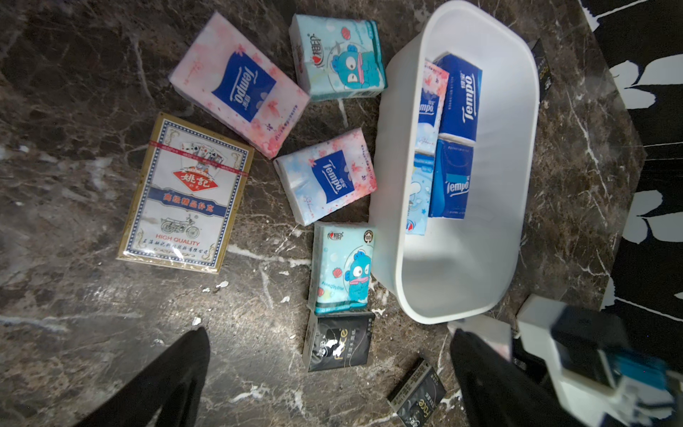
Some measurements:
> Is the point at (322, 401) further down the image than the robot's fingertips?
Yes.
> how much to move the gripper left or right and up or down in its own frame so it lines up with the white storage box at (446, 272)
13.1 centimetres right, 10.1 centimetres down.
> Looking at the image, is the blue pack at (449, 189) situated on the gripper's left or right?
Right.
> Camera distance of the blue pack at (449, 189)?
~24.1 centimetres.
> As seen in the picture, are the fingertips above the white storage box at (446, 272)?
No.
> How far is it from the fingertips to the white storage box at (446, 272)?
~22.7 centimetres.
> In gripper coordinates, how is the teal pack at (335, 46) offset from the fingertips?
0.0 centimetres right, 10.8 centimetres up, 15.0 centimetres forward.
